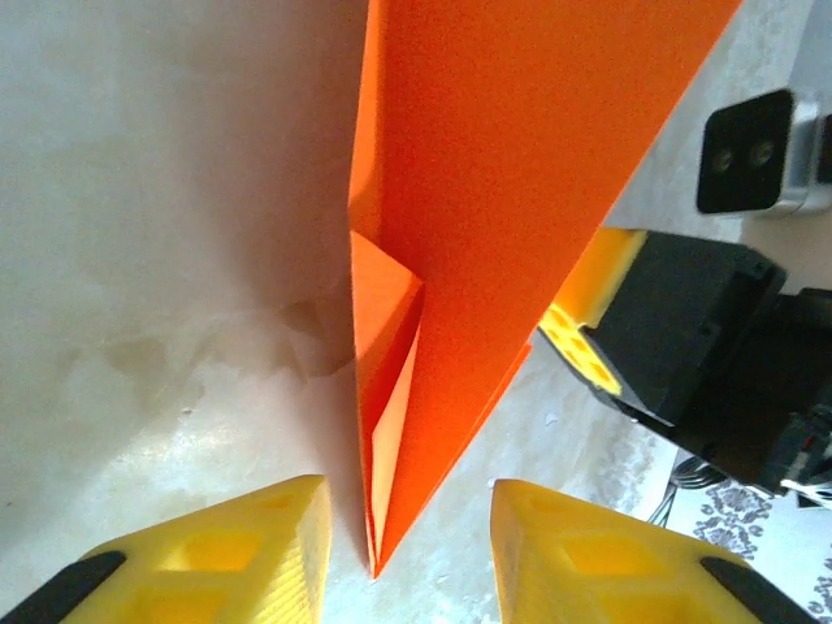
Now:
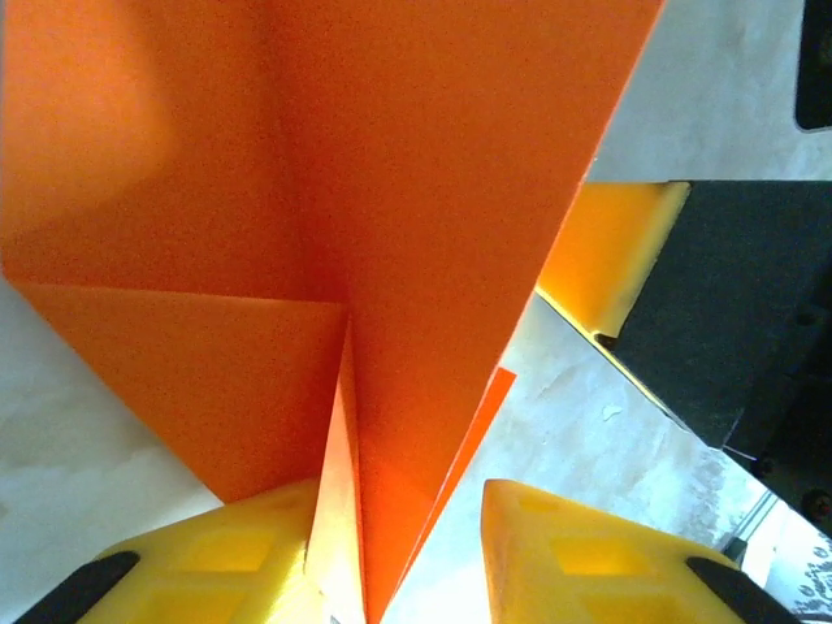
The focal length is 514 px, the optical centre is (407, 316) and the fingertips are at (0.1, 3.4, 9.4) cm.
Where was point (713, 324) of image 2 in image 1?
[654, 326]
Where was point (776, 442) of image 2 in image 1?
[686, 415]
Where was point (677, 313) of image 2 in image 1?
[634, 316]
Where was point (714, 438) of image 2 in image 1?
[651, 406]
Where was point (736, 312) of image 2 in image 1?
[668, 320]
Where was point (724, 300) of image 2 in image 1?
[661, 311]
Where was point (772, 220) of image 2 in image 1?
[693, 261]
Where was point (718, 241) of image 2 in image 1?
[662, 270]
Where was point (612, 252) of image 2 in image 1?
[595, 270]
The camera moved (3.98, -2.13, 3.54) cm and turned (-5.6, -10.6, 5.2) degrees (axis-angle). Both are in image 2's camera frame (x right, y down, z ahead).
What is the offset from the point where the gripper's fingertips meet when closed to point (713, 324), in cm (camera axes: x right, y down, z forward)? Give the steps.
In image 1: (654, 326)
Lens distortion: small
Without the rotation = (654, 326) rotated by (5.6, 10.6, -5.2) degrees = (783, 244)
Disparity in y = 244 - 324 = -80 px
Pixels from centre = 244 - 316 = -72 px
Depth = (focal length · move down - pixels from centre · move ahead) / disparity = (514 · (-2.13) - (-72) · 3.54) / (-80) = (-1094.82 - (-254.88)) / (-80) = -839.94 / (-80) = 10.5 cm
Right of the camera = (x - centre x) · depth / focal length = (713 - 407) · 10.5 / 514 = 6.3 cm
Down from the camera = (y - centre y) · depth / focal length = (324 - 316) · 10.5 / 514 = 0.2 cm
From the fingertips = (right, down, depth) - fingertips = (6.3, 0.2, 10.5) - (0.1, 3.4, 9.4) = (6.2, -3.2, 1.1) cm
Between the fingers? no
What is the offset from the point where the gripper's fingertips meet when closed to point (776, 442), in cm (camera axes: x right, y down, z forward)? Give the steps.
In image 1: (686, 415)
Lens distortion: small
Without the rotation = (686, 415) rotated by (5.6, 10.6, -5.2) degrees = (827, 340)
Disparity in y = 340 - 442 = -102 px
Pixels from centre = 340 - 316 = 24 px
Depth = (focal length · move down - pixels from centre · move ahead) / disparity = (514 · (-2.13) - 24 · 3.54) / (-102) = (-1094.82 - 84.96) / (-102) = -1179.78 / (-102) = 11.6 cm
Right of the camera ≈ 8.5 cm
Down from the camera ≈ 2.9 cm
From the fingertips = (right, down, depth) - fingertips = (8.5, 2.9, 11.6) - (0.1, 3.4, 9.4) = (8.4, -0.5, 2.2) cm
Between the fingers? no
